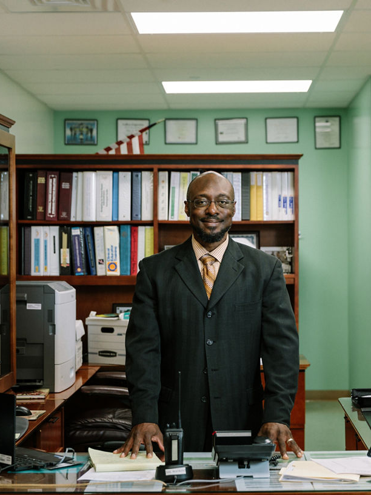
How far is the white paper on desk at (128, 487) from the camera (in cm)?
157.3
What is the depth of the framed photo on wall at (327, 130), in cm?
572.3
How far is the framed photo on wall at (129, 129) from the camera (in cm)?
573.0
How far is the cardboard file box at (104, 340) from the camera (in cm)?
424.2
